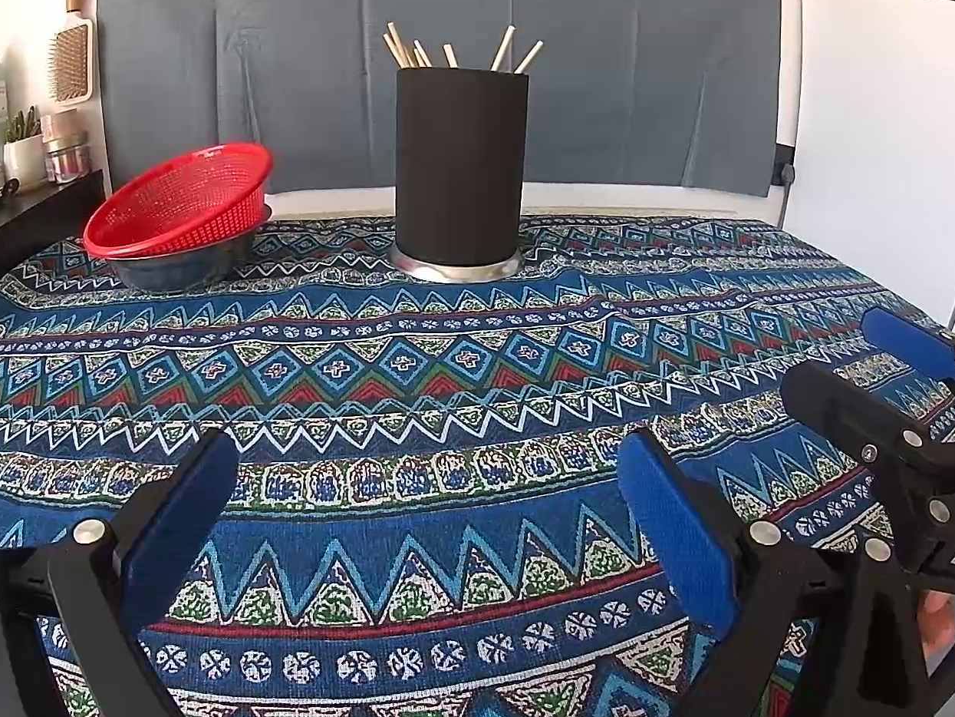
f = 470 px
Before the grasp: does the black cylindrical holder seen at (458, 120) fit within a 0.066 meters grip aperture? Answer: no
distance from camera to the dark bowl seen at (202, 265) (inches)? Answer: 13 inches
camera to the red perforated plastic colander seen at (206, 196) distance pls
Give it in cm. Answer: 43 centimeters
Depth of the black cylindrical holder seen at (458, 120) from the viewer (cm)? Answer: 33 centimeters
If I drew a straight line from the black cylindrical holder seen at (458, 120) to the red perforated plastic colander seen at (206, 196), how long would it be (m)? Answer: 0.27 meters
